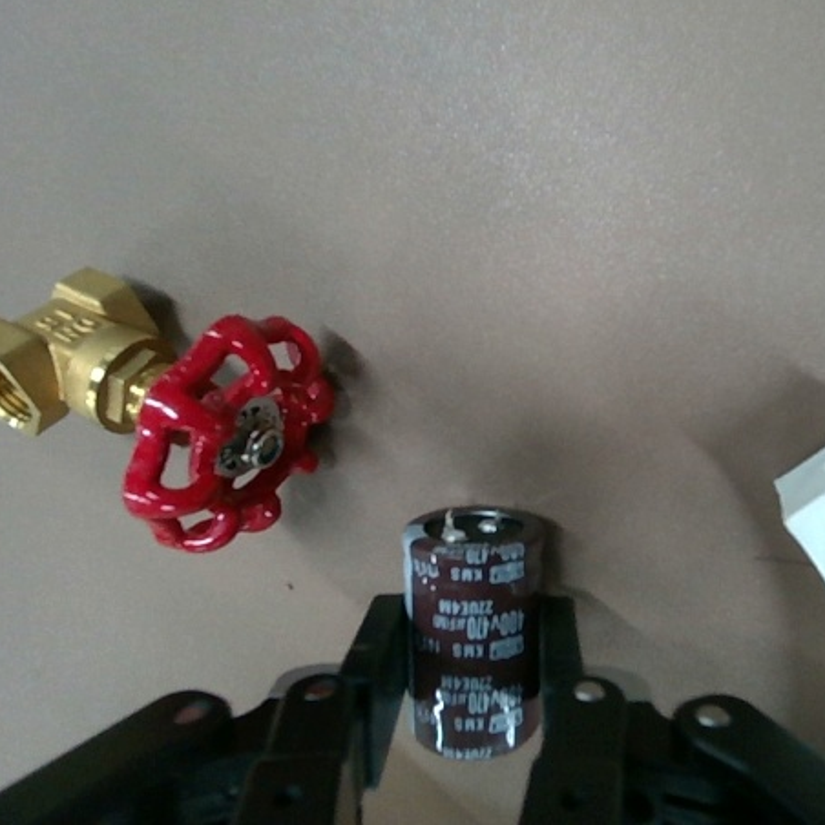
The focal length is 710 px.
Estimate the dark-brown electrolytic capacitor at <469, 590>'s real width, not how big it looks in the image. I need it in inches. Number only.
1.1
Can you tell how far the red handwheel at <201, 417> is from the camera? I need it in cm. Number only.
12.8
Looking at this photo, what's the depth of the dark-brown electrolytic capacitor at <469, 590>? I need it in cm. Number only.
14.1
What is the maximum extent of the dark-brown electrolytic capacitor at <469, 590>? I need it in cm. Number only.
5.2
